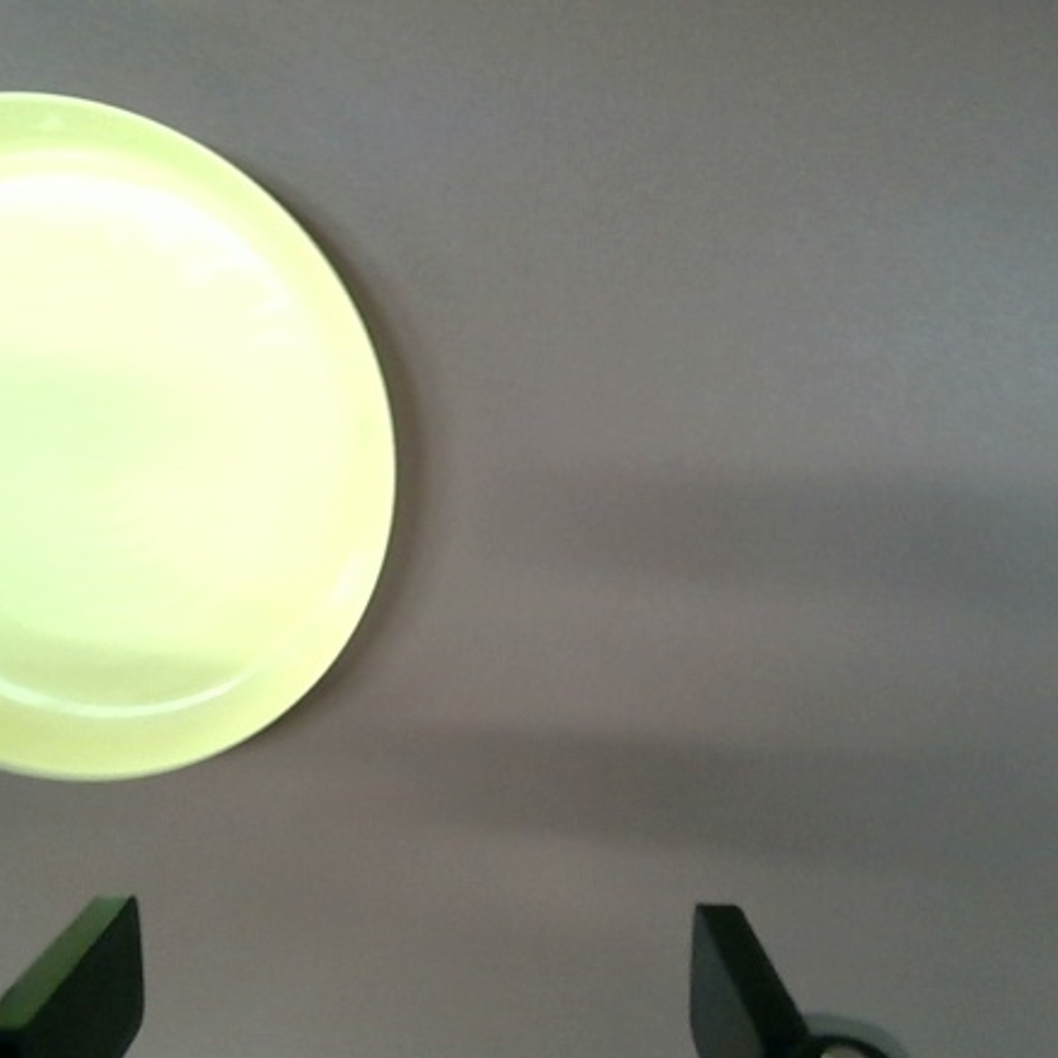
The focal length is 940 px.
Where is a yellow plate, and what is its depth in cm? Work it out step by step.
Pixel: (56, 421)
Edges: (54, 97), (54, 774)
Size in pixels = 774 − 97 = 677 px
Real size ≈ 18.5 cm
Distance from the camera = focal length × real size / size in pixels = 940 × 18.5 / 677 = 25.7 cm
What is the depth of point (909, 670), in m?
0.281
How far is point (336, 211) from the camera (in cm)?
25.1
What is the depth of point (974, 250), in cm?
25.1
